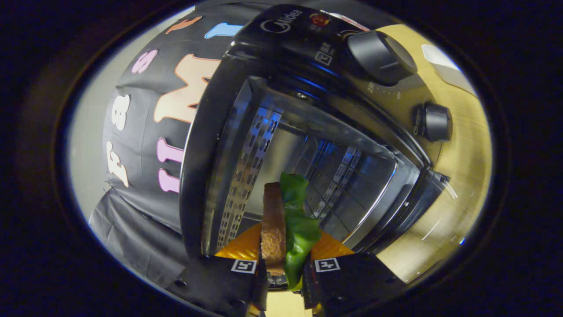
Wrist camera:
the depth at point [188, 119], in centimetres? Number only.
43.9
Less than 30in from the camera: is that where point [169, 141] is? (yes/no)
yes
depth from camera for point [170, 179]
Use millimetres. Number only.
504
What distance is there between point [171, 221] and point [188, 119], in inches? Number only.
26.1
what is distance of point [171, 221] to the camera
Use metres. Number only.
0.579
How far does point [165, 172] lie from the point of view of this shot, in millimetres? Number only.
487
